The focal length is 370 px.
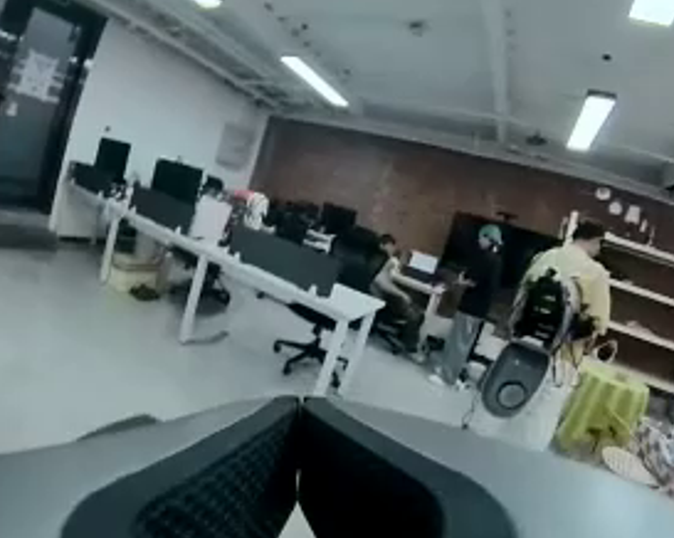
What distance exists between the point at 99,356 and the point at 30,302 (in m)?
0.820

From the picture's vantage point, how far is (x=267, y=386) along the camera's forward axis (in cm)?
249.8

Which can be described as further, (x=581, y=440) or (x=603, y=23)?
(x=581, y=440)

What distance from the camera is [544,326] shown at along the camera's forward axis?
76.86 inches

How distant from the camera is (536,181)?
13.135ft

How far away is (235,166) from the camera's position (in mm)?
5197

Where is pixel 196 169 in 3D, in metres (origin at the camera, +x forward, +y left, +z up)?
(2.598, 1.054, 0.741)

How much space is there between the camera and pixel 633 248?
3.337 meters

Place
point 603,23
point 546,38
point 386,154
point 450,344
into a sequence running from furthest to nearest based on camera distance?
1. point 386,154
2. point 450,344
3. point 546,38
4. point 603,23

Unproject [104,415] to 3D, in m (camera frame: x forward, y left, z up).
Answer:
(1.645, 1.151, -0.772)

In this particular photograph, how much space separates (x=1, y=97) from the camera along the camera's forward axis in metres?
2.531

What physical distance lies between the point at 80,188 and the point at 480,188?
4461mm

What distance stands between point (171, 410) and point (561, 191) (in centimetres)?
433.0

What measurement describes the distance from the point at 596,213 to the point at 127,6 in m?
5.506

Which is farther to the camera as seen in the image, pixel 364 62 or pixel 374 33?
pixel 364 62

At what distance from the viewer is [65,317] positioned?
229.0 centimetres

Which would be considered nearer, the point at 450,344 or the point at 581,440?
the point at 581,440

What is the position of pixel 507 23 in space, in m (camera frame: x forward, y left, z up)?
(2.110, -1.196, 1.634)

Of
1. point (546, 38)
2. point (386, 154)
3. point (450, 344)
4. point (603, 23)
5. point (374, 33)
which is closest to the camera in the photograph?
point (603, 23)

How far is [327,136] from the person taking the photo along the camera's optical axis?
4.990m

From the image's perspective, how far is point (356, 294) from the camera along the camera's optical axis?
2.612 metres

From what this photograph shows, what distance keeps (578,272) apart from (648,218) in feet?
8.486

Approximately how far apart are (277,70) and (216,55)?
0.797 m
